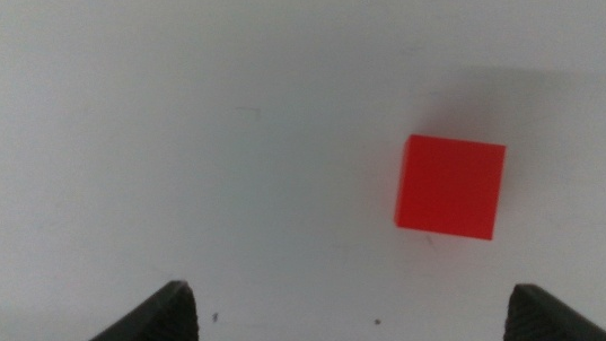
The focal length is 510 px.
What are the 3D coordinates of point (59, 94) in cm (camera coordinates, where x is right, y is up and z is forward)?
(-16.2, 5.1, 34.7)

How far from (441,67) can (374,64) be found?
0.136 ft

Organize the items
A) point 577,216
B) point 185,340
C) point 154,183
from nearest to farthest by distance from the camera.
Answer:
point 185,340 → point 577,216 → point 154,183

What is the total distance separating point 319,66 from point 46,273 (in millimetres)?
224

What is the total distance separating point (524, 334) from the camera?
0.104 m

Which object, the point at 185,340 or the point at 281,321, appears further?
the point at 281,321

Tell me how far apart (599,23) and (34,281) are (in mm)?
390

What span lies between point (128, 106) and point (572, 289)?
11.72 inches

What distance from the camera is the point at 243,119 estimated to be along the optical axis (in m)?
0.328

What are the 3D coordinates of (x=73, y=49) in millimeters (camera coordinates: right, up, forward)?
(-153, 81, 348)

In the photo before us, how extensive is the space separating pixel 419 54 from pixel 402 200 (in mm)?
104

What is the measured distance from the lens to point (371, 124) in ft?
1.040

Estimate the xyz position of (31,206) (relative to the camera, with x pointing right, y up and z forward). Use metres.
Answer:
(-0.181, -0.024, 0.345)

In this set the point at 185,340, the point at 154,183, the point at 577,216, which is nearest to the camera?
the point at 185,340

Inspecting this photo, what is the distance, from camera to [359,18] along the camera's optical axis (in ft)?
1.058

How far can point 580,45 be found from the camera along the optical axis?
30.3 centimetres

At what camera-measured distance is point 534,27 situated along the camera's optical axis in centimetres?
30.8

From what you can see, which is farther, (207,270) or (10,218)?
(10,218)

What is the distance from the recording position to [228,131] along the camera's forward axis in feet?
1.078

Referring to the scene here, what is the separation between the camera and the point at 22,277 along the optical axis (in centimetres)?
34.2

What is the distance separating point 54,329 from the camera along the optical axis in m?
0.336

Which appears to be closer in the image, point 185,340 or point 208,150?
point 185,340

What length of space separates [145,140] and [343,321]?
17.2cm
